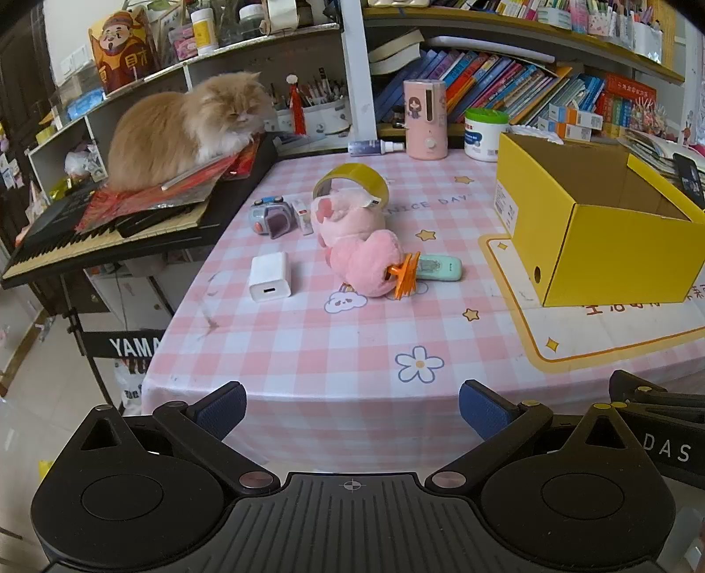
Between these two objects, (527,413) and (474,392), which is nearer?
(527,413)

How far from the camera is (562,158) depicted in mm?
341

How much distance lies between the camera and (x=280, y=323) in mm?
311

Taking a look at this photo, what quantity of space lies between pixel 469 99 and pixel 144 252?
2.493ft

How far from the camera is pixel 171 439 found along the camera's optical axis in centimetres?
7.3

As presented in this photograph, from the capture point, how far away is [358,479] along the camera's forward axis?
0.060 m

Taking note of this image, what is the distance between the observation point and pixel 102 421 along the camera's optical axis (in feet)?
0.226

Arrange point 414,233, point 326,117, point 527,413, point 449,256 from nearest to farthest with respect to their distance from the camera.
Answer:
point 527,413 → point 449,256 → point 414,233 → point 326,117

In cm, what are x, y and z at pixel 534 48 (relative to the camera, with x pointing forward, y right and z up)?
(53.2, 44.2, 62.8)

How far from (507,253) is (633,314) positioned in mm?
169

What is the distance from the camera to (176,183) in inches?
19.62

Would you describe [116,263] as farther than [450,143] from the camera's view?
Yes

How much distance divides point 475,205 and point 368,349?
29.6 centimetres

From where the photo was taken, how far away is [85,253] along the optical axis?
512 millimetres

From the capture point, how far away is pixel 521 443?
7.0 cm

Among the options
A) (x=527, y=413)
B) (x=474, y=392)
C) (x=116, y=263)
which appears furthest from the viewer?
(x=116, y=263)

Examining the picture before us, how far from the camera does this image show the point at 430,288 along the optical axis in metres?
0.324

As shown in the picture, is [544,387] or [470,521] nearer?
[470,521]

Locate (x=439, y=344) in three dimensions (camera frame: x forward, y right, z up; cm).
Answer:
(27.3, 7.2, -3.4)

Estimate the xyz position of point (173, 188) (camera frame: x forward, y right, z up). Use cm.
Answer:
(48.6, -31.4, 20.1)

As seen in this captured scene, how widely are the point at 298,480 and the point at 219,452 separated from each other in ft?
0.073

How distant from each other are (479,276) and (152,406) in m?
0.367

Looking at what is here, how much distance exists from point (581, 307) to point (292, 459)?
0.334 metres
